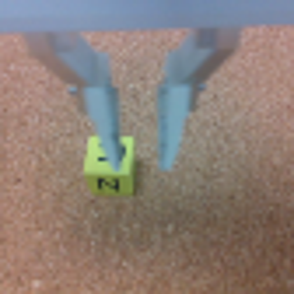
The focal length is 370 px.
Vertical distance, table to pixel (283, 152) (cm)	0
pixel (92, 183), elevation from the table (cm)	2
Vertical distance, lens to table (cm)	27
